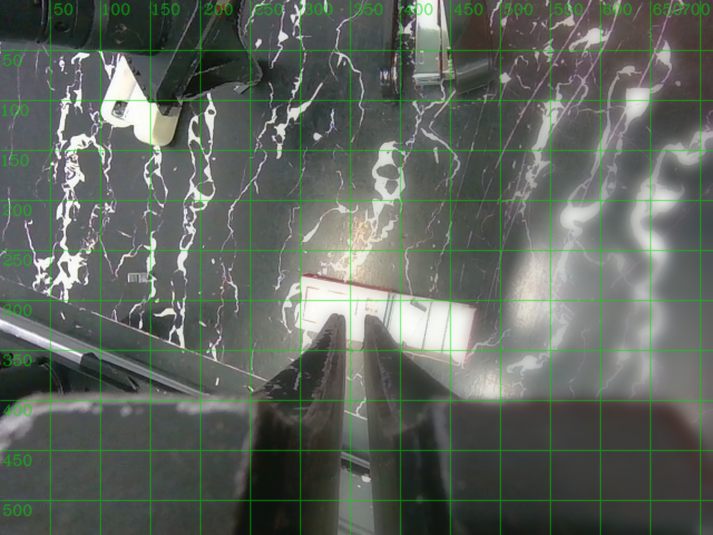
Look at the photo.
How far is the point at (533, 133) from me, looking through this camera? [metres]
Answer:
0.282 m
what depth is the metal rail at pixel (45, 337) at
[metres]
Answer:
0.424 m
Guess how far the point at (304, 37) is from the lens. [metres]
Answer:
0.326 m
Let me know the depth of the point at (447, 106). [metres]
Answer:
0.297 m
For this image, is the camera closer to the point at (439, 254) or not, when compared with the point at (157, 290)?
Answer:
Yes
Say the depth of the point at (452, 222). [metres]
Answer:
0.301 m
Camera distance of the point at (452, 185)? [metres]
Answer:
0.299 m
